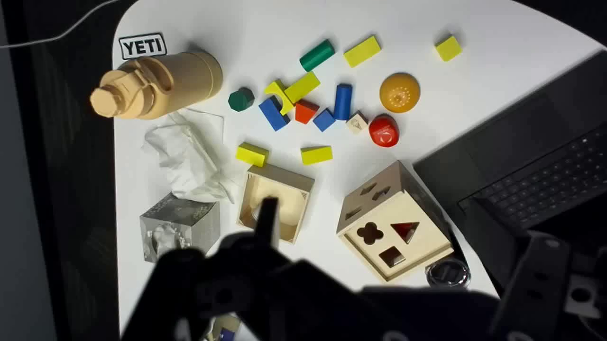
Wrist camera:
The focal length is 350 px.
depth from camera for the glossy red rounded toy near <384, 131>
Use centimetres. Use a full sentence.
Seen from the camera, the glossy red rounded toy near <384, 131> lies at a depth of 62 centimetres.
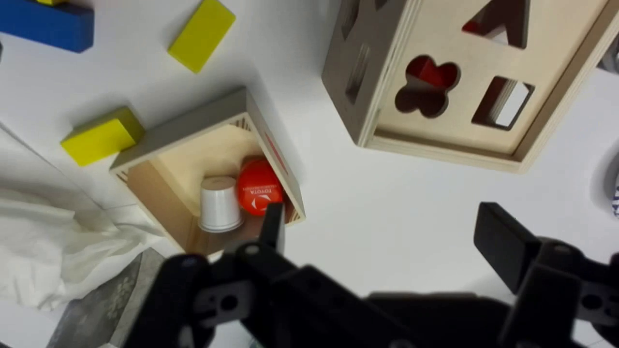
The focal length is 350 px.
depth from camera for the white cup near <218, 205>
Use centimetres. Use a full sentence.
Seen from the camera, the white cup near <218, 205> lies at a depth of 36 centimetres.
